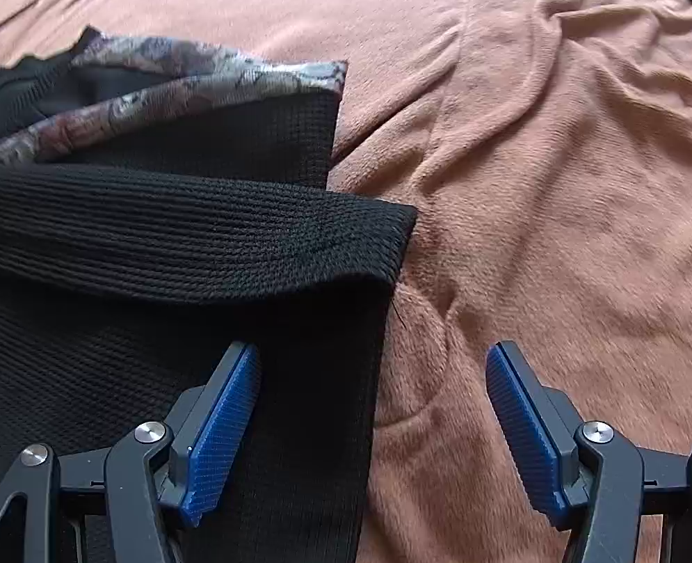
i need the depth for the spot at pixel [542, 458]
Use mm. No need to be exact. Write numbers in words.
Seventy-two millimetres

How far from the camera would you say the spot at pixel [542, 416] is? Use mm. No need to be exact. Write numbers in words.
Seventy-eight millimetres

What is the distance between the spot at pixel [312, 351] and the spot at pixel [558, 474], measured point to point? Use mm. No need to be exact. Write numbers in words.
One hundred two millimetres

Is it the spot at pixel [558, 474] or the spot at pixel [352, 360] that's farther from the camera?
The spot at pixel [352, 360]

